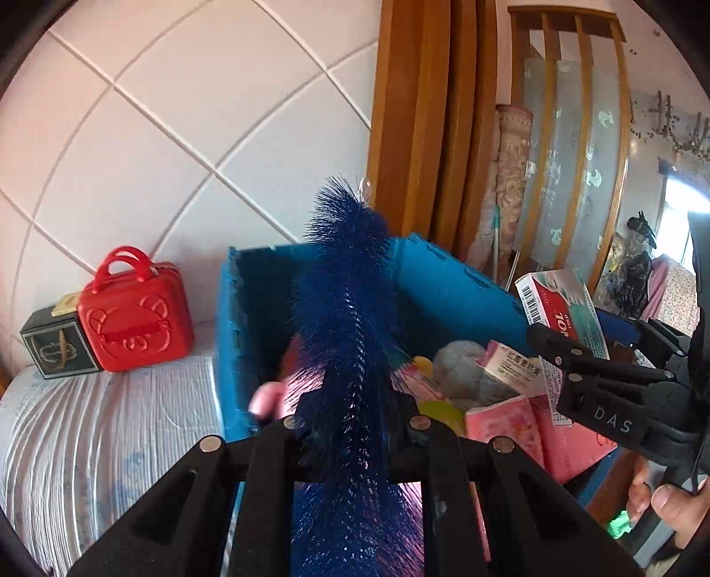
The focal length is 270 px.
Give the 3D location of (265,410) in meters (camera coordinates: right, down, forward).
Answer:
(-0.063, 0.079, 0.175)

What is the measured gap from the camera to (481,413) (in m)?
0.164

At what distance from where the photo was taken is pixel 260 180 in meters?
0.651

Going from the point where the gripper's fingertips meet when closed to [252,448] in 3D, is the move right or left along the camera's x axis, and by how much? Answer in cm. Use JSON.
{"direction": "left", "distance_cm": 3.2}

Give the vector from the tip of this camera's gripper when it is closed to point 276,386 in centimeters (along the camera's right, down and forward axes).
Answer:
(-5.6, 2.8, 5.6)

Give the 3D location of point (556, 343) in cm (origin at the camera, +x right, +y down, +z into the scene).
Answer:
(11.5, 2.4, 12.1)

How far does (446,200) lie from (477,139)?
0.277 metres

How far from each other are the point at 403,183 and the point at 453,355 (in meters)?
0.628

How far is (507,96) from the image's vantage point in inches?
36.71

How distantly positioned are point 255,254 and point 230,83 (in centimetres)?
47.8

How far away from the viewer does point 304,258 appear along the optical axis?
1.699 ft

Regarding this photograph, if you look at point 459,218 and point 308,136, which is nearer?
point 308,136

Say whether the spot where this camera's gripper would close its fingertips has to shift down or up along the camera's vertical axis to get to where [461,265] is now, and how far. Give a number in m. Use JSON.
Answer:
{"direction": "up", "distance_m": 0.096}

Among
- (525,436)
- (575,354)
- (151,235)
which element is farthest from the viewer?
(151,235)

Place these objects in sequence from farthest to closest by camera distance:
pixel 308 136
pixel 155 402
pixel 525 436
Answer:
pixel 308 136 > pixel 155 402 > pixel 525 436

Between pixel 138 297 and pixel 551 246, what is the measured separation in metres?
1.627

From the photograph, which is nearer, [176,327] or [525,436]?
[525,436]

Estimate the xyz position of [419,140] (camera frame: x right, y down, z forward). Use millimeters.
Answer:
(191, -461, 676)

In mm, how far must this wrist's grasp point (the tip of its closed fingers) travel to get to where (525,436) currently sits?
126

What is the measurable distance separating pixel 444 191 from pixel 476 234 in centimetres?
27.8

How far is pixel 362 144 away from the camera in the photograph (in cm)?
74.0

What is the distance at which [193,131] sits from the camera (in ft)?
1.606

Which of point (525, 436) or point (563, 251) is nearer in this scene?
point (525, 436)

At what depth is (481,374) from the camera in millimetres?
220

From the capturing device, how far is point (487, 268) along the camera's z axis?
3.696 feet

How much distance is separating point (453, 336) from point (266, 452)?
47.4 centimetres

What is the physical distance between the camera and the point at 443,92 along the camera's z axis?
1.984ft
